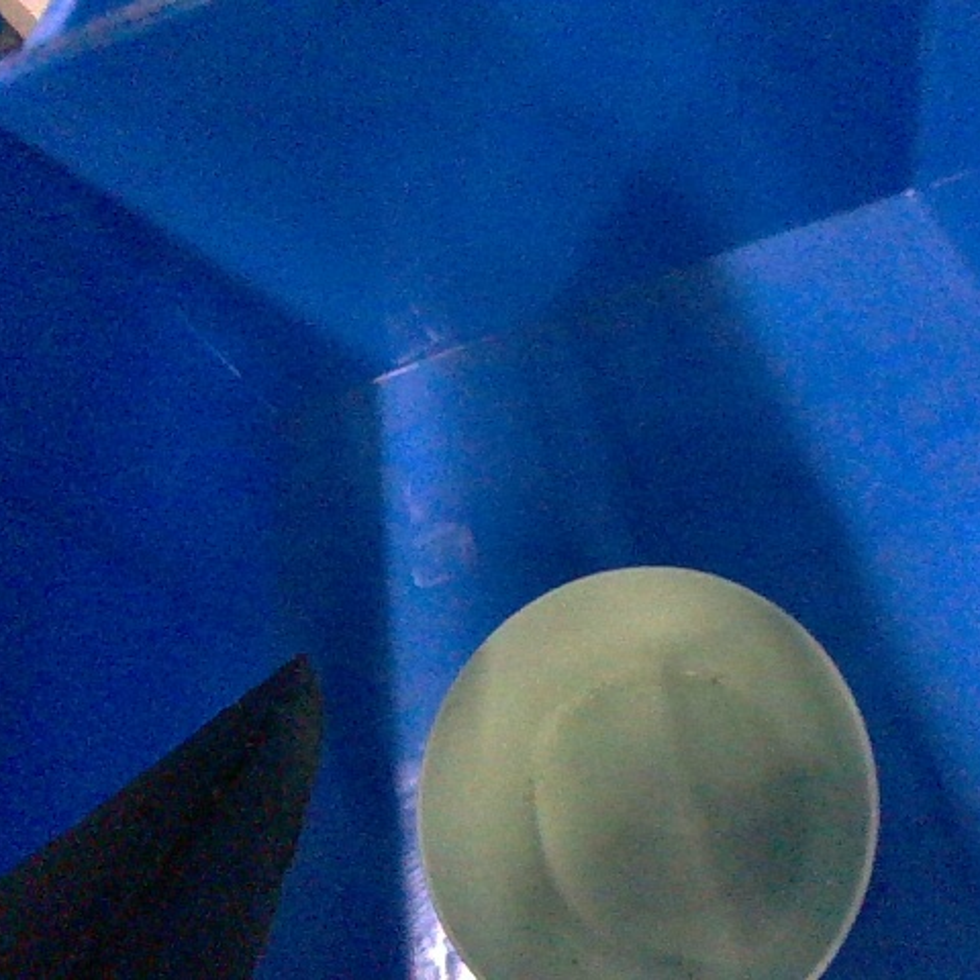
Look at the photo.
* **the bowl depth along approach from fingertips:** 10.1cm
